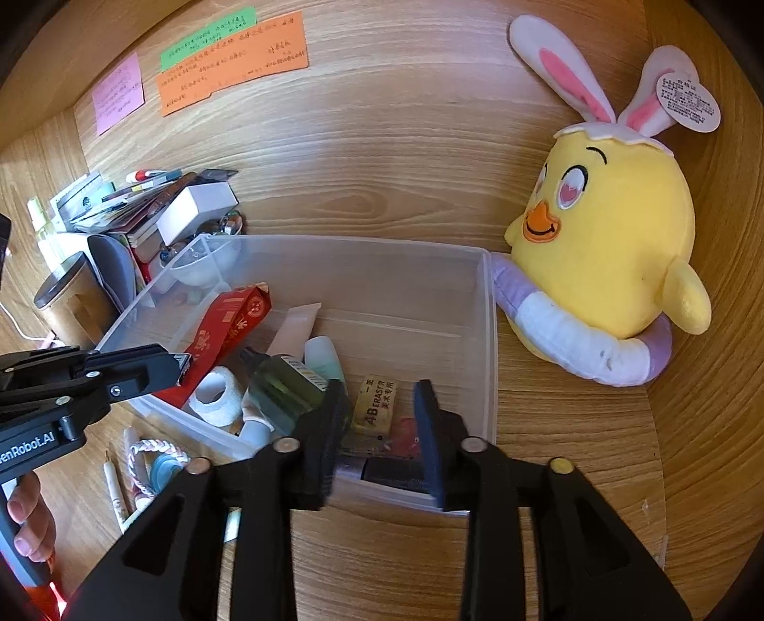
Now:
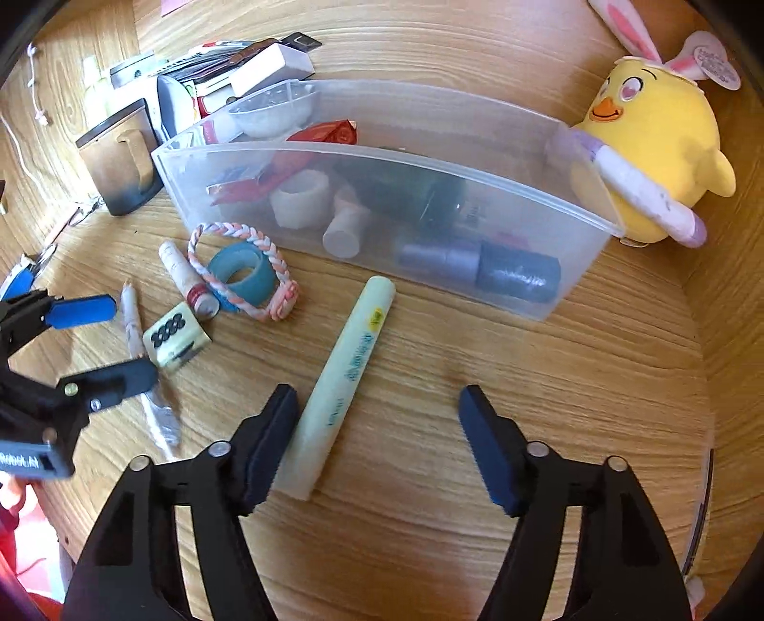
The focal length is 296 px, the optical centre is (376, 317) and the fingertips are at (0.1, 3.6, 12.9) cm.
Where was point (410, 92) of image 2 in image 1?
[315, 245]
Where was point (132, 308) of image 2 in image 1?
[114, 486]
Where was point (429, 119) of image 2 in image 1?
[341, 265]
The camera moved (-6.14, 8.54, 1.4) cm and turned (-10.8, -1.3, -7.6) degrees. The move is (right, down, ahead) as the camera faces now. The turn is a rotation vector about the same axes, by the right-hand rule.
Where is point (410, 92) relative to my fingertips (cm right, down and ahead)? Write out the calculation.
In image 1: (315, 245)
Lens distortion: too large to triangulate
Depth ≈ 19.1 cm
Right of the camera ≈ 2.8 cm
Down from the camera ≈ -18.5 cm
Offset = (right, down, depth) − fingertips = (2.8, -18.5, 19.1) − (0.1, 3.6, 12.9) = (2.7, -22.1, 6.2) cm
Between the fingers? no
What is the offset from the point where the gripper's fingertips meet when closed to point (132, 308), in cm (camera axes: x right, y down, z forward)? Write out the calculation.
In image 1: (114, 486)
Lens distortion: too large to triangulate
Depth ≈ 14.7 cm
Right of the camera ≈ -16.2 cm
Down from the camera ≈ -0.6 cm
Offset = (right, down, depth) − fingertips = (-16.2, -0.6, 14.7) − (0.1, 3.6, 12.9) = (-16.3, -4.2, 1.8) cm
Between the fingers? no
